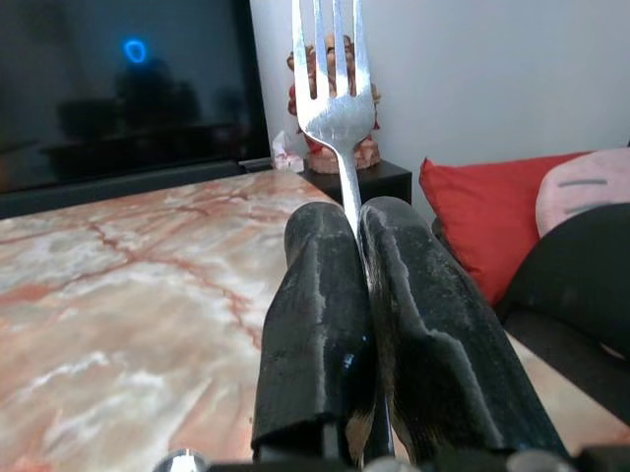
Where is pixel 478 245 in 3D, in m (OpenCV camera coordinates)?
(0.340, 0.029, 0.817)

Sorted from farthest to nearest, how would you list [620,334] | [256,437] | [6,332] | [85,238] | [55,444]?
[85,238]
[620,334]
[6,332]
[55,444]
[256,437]

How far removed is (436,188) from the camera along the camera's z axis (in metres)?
0.926

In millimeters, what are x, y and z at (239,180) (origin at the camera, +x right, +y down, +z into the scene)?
(-161, -109, 849)

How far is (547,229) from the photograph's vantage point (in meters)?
0.768

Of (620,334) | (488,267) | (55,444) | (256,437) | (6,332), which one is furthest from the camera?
(488,267)

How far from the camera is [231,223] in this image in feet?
1.971

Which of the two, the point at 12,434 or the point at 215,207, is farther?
the point at 215,207

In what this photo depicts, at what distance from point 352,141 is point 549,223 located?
791mm

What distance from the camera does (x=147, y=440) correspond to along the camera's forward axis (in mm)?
255

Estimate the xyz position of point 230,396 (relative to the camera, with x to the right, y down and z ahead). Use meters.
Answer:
(-0.060, 0.118, 0.282)

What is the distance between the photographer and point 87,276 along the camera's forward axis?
0.487m

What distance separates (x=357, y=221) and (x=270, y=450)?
56 millimetres

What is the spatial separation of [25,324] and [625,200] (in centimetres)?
94.3

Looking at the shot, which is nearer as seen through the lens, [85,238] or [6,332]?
[6,332]

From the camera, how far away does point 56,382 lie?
315mm

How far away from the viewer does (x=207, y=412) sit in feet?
0.890

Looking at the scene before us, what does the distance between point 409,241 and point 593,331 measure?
22.89 inches

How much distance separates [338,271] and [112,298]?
0.431 metres

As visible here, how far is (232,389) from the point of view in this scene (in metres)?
0.288

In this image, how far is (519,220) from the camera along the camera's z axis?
32.24 inches

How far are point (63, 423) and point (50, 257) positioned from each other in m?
0.358

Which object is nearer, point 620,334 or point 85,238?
point 620,334
